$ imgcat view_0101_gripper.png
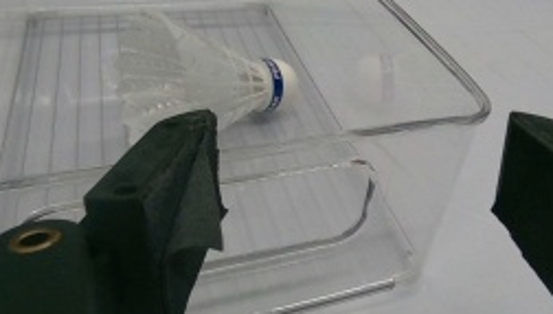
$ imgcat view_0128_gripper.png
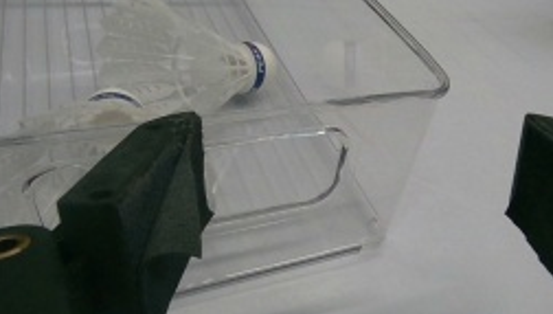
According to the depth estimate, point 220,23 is 12.8 inches from the camera.
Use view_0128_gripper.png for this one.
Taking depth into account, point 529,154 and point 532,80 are 10.4 inches apart.
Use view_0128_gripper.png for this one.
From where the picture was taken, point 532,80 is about 12.5 inches away.
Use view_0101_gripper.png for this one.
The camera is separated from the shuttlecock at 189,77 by 8.2 inches.
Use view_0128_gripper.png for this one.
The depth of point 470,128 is 10.5 inches.
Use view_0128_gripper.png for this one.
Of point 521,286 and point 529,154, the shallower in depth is point 529,154.
